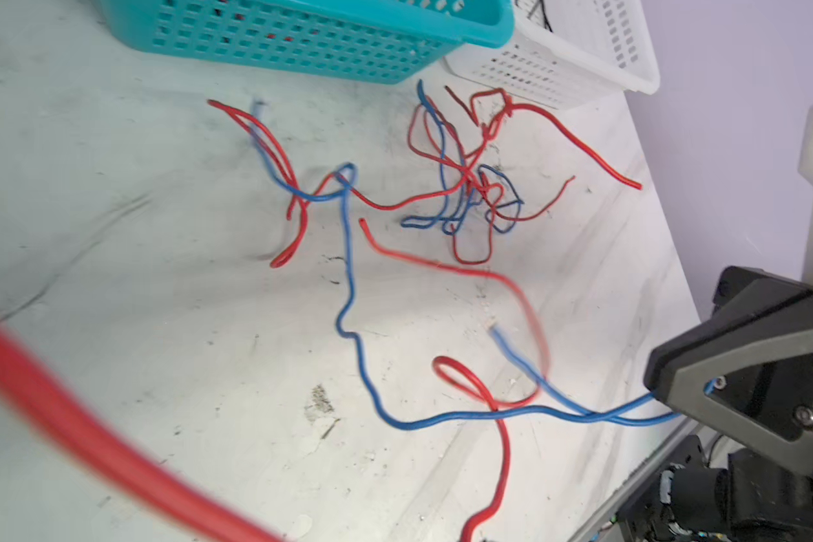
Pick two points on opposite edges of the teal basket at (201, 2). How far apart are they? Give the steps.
Actual span ≈ 23.9 cm
Edges: (103, 12), (512, 12)
Span in pixels = 512 - 103 = 409 px
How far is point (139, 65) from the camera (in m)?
0.255
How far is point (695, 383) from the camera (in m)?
0.159
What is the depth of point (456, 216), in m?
0.390
